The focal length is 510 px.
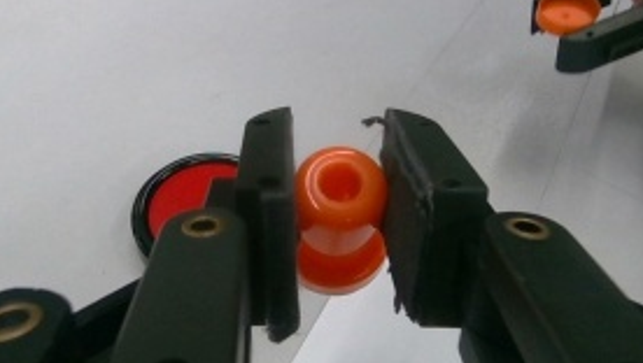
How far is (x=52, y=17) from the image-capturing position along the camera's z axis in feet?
0.994

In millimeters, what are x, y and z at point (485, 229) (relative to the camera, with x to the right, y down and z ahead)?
(25, 7, 77)

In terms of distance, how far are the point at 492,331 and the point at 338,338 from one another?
0.428ft

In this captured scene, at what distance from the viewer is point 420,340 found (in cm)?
20.5

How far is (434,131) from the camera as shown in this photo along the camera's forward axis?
0.102m

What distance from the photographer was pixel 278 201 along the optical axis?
3.13 inches

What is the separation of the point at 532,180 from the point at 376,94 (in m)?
0.100

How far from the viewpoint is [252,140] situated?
9.6cm

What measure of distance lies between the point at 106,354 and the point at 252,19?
0.297 meters

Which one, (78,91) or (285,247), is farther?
(78,91)

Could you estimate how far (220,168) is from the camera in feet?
0.759

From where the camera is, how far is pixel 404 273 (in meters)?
0.092

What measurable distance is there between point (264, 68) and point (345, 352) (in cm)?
17.7

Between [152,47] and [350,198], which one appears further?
[152,47]

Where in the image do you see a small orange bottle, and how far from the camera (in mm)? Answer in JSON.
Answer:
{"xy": [341, 219], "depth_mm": 101}

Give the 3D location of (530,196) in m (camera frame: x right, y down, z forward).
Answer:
(0.109, 0.008, 0.270)

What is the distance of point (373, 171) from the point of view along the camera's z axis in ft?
0.340

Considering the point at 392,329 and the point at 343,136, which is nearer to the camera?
the point at 392,329
